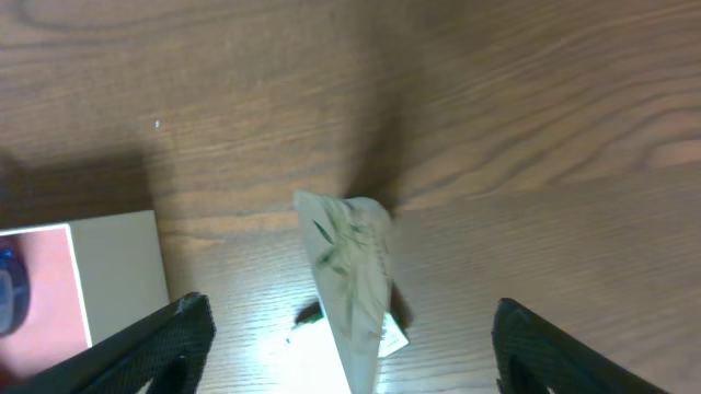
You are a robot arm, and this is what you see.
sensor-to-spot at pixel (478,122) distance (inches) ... 11.8
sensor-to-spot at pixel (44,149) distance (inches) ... 13.1
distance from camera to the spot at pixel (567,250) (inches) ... 11.8
